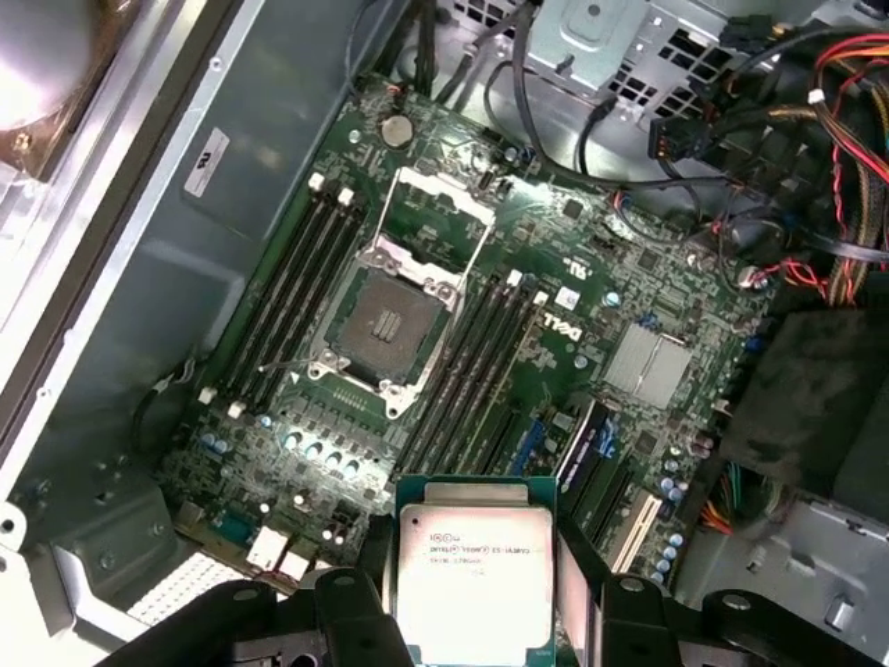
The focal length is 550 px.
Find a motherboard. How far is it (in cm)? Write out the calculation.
Position in the image: (452, 311)
Edges: (246, 290), (678, 506)
Size in pixels = √((678 − 246)² + (506 − 290)²) = 483 px
True size ≈ 30.8 cm
Depth = focal length × true size / size in pixels = 550 × 30.8 / 483 = 35.1 cm
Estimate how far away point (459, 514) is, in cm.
14.6
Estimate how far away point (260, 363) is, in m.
0.347
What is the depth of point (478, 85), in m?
0.370
